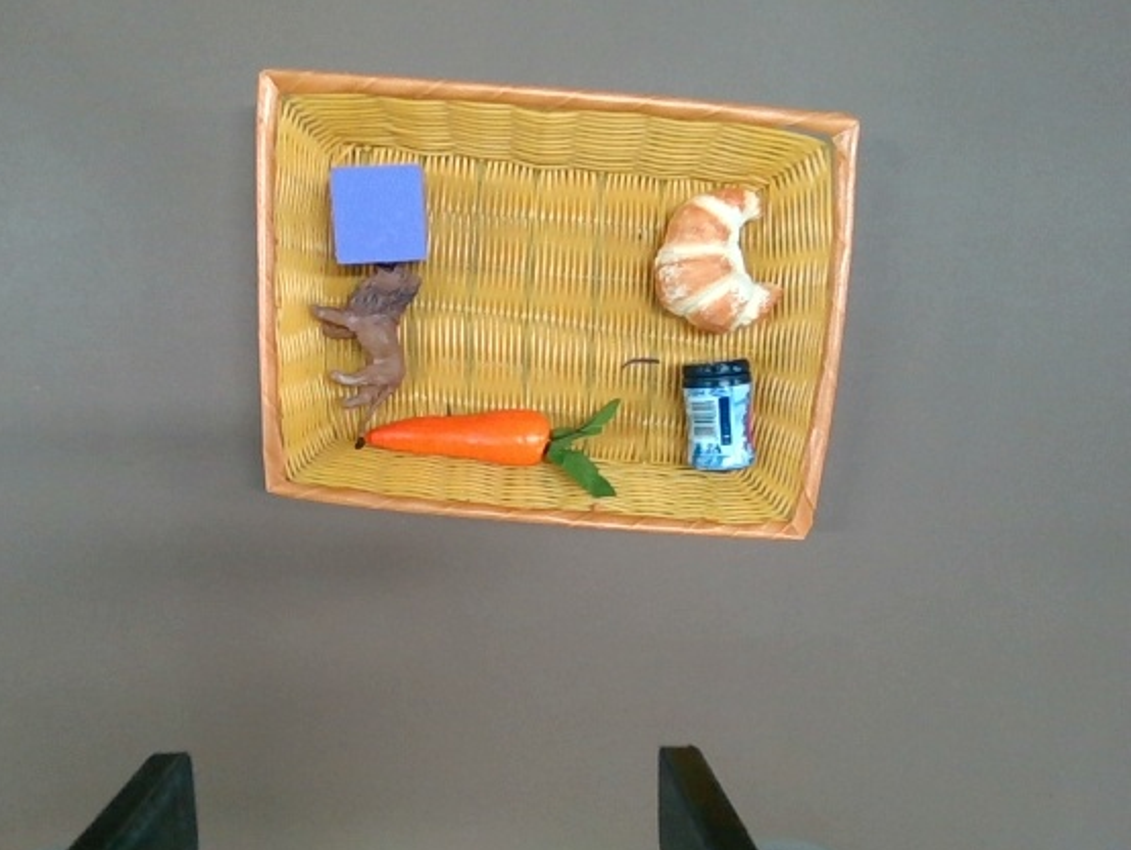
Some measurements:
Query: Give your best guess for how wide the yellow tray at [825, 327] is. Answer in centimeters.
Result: 39.7 centimeters
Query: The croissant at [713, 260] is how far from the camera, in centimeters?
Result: 54.0 centimeters
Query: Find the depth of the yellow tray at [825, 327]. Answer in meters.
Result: 0.542 meters
